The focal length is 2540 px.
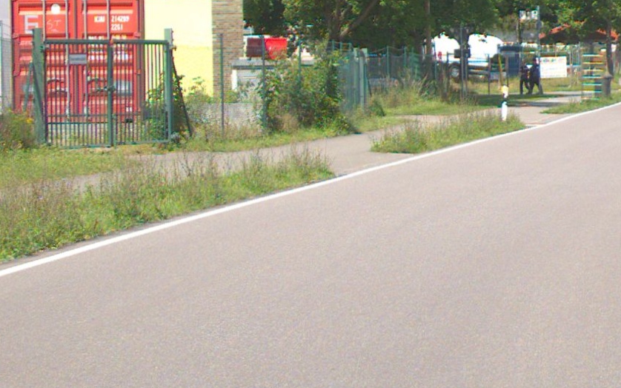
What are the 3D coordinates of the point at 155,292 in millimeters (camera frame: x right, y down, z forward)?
(-1012, 639, 16779)

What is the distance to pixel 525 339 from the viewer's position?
45.7 ft

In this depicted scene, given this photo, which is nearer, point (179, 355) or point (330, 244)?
point (179, 355)

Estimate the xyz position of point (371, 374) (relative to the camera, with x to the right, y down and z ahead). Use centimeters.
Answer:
(30, 87, 1231)

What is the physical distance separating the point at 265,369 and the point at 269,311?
10.0 feet

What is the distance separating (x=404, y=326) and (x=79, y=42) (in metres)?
33.7

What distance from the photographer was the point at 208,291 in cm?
1676

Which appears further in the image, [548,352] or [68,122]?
[68,122]

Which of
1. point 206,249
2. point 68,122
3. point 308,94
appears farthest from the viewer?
point 308,94

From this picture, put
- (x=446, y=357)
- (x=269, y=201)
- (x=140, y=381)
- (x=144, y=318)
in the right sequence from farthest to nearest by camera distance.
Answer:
1. (x=269, y=201)
2. (x=144, y=318)
3. (x=446, y=357)
4. (x=140, y=381)

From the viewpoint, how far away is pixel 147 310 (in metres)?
15.6

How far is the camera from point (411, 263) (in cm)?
1899

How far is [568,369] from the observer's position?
1248cm

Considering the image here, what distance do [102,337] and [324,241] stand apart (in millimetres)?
7651

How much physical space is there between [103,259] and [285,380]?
7811 millimetres

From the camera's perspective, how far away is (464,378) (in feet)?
39.9

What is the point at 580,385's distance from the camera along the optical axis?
11.9 m

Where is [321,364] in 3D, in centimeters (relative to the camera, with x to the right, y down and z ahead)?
(5, 85, 1282)

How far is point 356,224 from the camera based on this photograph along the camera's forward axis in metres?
23.8

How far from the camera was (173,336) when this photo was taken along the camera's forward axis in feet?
46.1

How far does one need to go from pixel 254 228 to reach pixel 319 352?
1028 cm

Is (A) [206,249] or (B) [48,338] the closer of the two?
(B) [48,338]

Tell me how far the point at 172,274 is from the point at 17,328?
12.0ft
